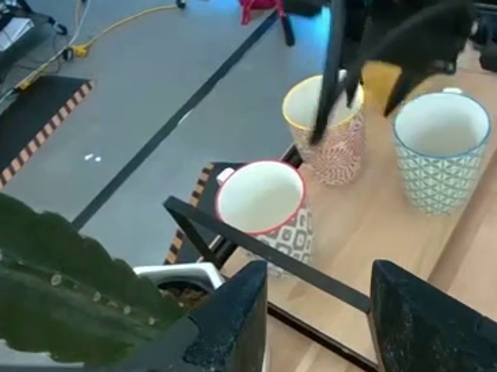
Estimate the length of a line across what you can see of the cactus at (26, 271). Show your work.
Actual size ~ 6.8 cm
Endpoints: (0, 340), (50, 212)
Size in the image = sqrt((50 - 0)**2 + (340 - 212)**2) = 137 px
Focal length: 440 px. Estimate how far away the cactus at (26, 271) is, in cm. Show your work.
Distance = focal length * actual size / size in the image = 440 * 6.8 / 137 = 21.8 cm
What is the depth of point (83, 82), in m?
2.67
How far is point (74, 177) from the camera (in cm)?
216.3
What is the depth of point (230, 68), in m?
2.42
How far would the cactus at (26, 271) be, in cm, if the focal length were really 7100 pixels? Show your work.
Distance = focal length * actual size / size in the image = 7100 * 6.8 / 137 = 352.4 cm
